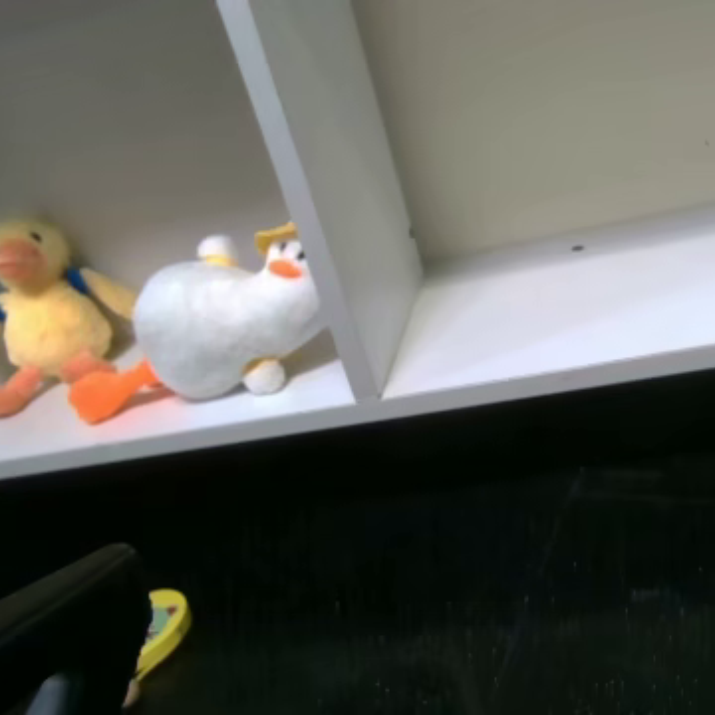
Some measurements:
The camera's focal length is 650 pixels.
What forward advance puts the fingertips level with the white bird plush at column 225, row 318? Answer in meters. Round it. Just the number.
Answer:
0.24
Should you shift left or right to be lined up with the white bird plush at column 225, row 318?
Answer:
left
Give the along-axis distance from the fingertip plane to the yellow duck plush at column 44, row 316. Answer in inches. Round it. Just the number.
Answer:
12
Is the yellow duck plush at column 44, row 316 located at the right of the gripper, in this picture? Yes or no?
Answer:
No
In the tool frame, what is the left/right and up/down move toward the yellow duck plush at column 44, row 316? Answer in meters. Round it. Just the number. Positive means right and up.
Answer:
-0.28, -0.10
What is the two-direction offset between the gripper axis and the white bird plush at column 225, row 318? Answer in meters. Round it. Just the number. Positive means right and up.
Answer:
-0.13, -0.07
